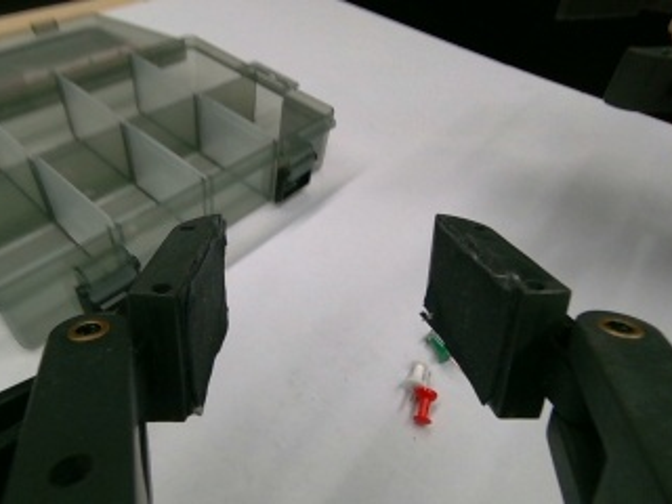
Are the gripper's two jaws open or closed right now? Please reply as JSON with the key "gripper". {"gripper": "open"}
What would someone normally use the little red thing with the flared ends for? It is a push pin, normally used to fix paper or notes to a board.
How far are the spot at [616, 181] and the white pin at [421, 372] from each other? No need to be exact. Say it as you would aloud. Two hundred forty millimetres.
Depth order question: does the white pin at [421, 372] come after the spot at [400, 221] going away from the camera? No.
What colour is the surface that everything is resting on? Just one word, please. White
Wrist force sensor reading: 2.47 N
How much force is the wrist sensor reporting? The wrist sensor is reporting a force of 2.47 N.
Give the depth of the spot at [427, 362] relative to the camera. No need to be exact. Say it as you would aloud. Two hundred eight millimetres.
